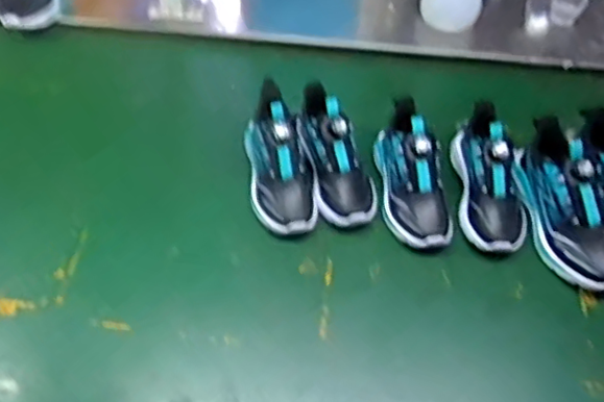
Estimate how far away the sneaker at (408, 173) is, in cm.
94.5
